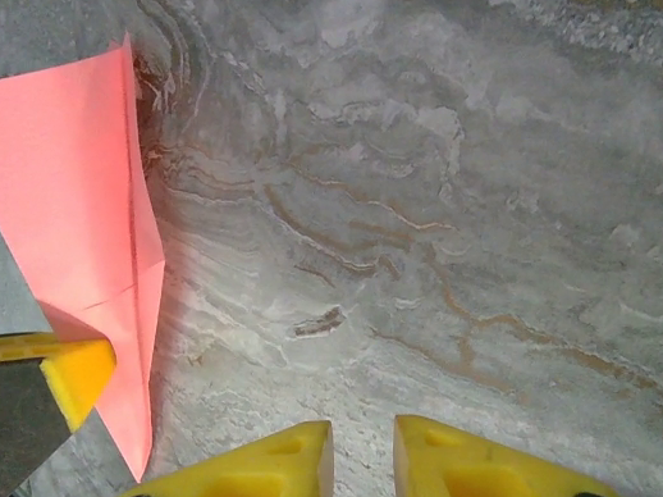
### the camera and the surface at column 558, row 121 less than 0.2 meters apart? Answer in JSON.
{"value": true}

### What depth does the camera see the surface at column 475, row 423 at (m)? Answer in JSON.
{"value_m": 0.126}

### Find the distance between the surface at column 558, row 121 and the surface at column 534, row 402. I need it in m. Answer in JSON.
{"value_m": 0.064}

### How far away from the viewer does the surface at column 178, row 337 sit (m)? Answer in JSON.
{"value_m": 0.225}

